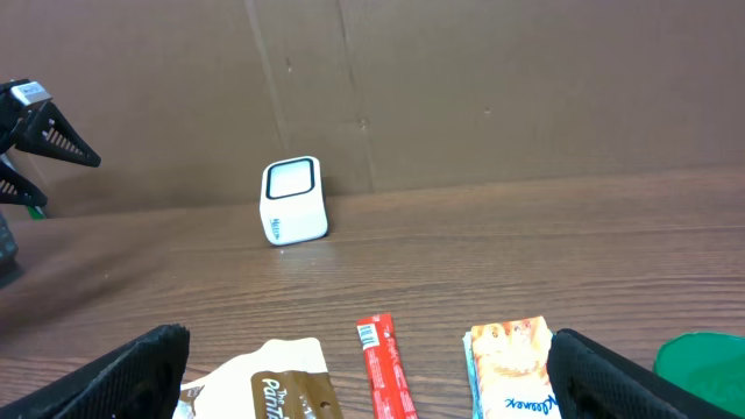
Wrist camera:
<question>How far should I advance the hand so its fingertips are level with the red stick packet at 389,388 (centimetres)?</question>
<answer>Approximately 13.0 cm.</answer>
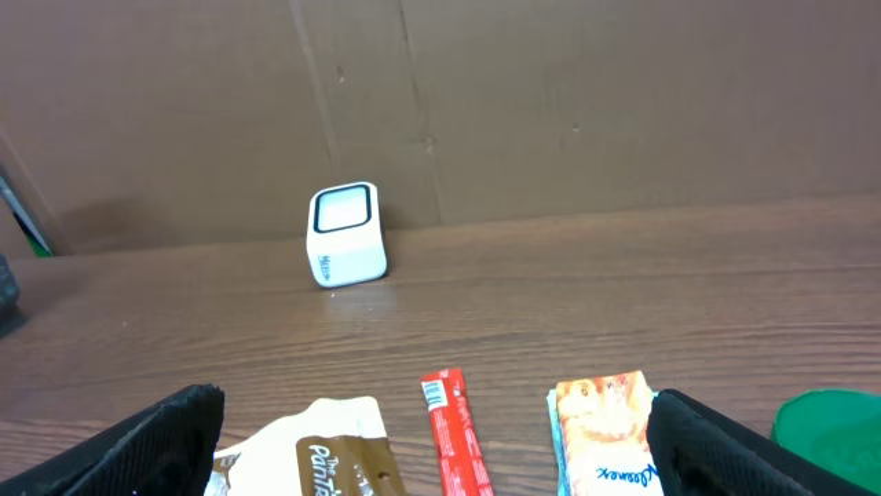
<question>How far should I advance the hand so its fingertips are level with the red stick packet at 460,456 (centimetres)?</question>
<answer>Approximately 13.1 cm.</answer>
